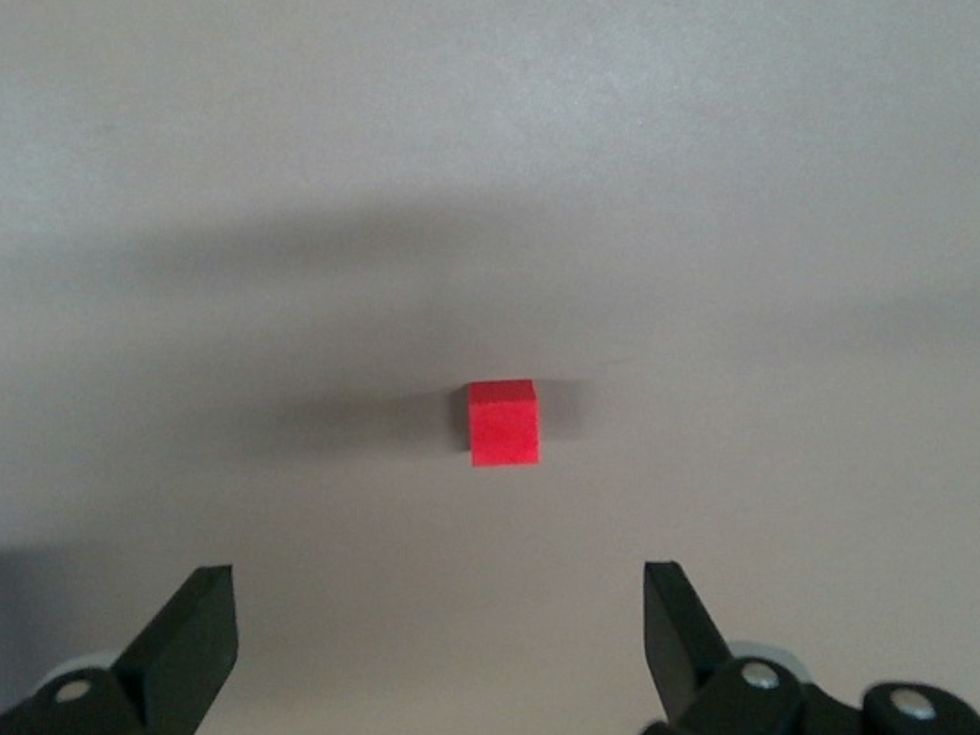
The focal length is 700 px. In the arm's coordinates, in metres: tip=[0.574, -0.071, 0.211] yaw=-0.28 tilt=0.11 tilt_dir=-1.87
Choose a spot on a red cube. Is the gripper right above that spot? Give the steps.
Red cube: at (504, 407)
Spot straight below the gripper: (462, 343)
Gap right in the image ≈ 0.022 m
Gap up in the image ≈ -0.026 m
Image right, in the arm's axes = (cos(yaw), sin(yaw)) = (cos(-0.28), sin(-0.28)) = (0.961, -0.276)
Image up, in the arm's axes = (-sin(yaw), cos(yaw)) = (0.276, 0.961)
Move = gap right · image right + gap up · image up = 0.022 · (0.961, -0.276) + (-0.026) · (0.276, 0.961) = (0.014, -0.031) m
Target = tip + move = (0.574, -0.071) + (0.014, -0.031) = (0.588, -0.102) m
Distance to move = √(0.014² + (-0.031)²) = 0.034 m
Lined up (within 0.02 m)? 0.034 ≥ 0.02, so no
